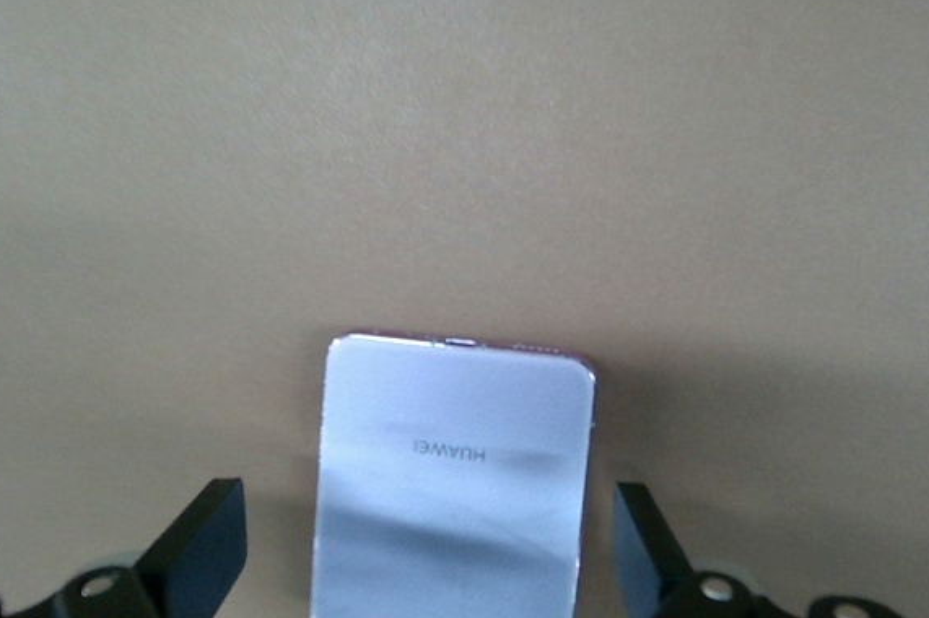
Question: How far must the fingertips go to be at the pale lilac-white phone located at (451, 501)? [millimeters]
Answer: 9 millimeters.

